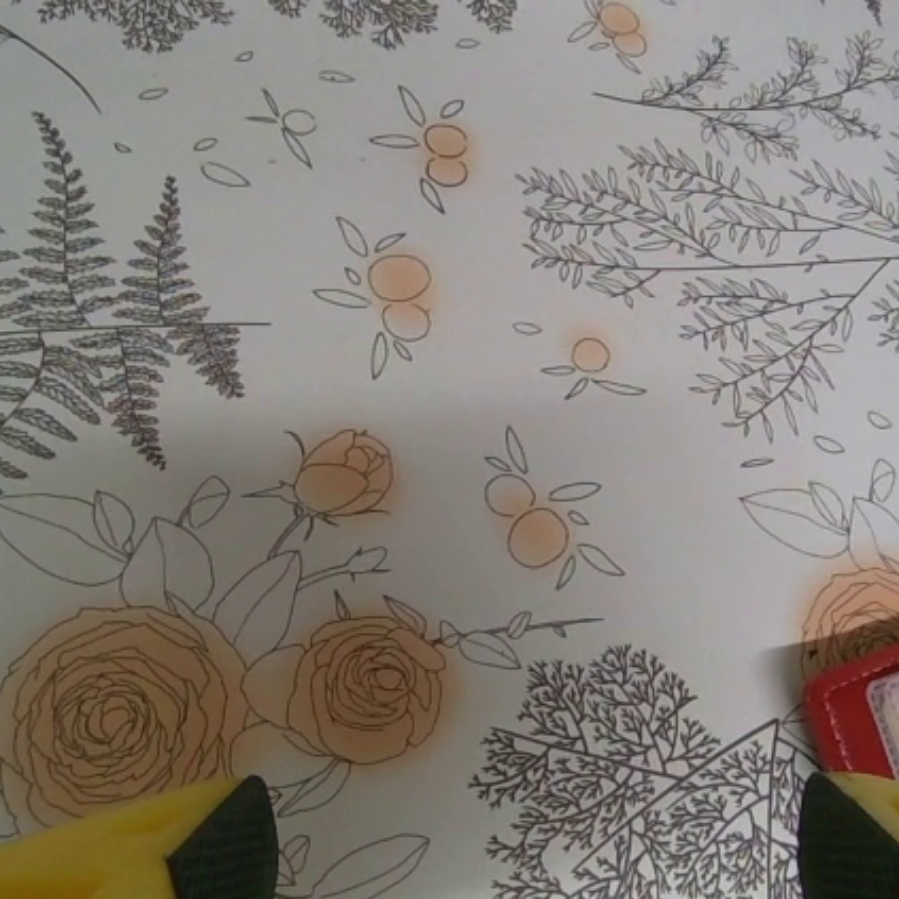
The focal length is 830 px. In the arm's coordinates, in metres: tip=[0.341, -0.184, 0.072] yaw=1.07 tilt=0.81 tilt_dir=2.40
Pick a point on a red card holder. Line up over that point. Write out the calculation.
Red card holder: pixel (842, 721)
Where the gripper would land: (458, 807)
Error right in the image ≈ 0.072 m
Error up in the image ≈ 0.013 m
Image right, in the arm's axes = (cos(yaw), sin(yaw)) = (cos(1.07), sin(1.07)) = (0.480, 0.877)
Image up, in the arm's axes = (-sin(yaw), cos(yaw)) = (-0.877, 0.480)
Move = error right × image right + error up × image up = 0.072 × (0.480, 0.877) + 0.013 × (-0.877, 0.480) = (0.023, 0.069) m
Target = tip + move = (0.341, -0.184) + (0.023, 0.069) = (0.364, -0.115) m
Length of the move = √(0.023² + 0.069²) = 0.073 m
Already lined up (within 0.02 m)? 0.073 ≥ 0.02, so no
